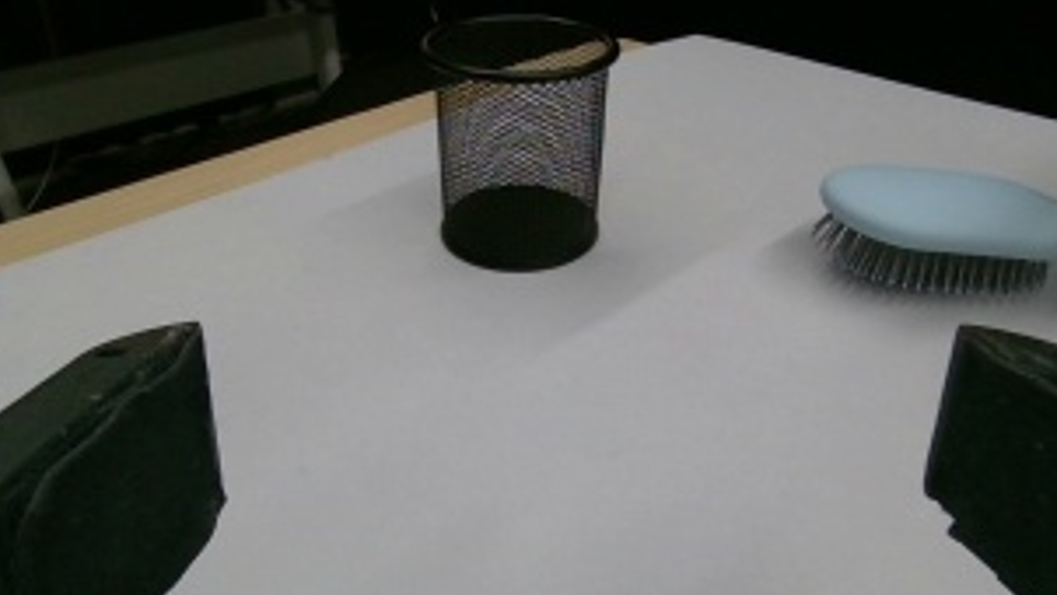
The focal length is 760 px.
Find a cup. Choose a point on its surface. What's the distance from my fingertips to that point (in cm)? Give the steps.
Where the fingertips would meet: at (592, 366), depth ≈ 11.2 cm
Cup: at (544, 82), depth ≈ 31.6 cm
Ahead = object depth - fingertip depth = 31.6 - 11.2 = 20.4 cm
Right of the fingertips ≈ -0.2 cm
Down from the fingertips ≈ -11.5 cm
Straight-line distance = √(ahead² + right² + down²) = √(20.4² + (-0.2)² + (-11.5)²) = 23.4 cm
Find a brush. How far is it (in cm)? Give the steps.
Position in the image: (950, 232)
Opposite edges: (997, 291), (1005, 179)
Apparent size = √((1005 - 997)² + (291 - 179)²) = 112 px
Real size ≈ 5.3 cm
Depth = focal length × real size / apparent size = 760 × 5.3 / 112 = 36.0 cm
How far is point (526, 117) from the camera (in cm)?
32.7
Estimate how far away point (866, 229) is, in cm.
35.3
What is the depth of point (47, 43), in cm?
186.2
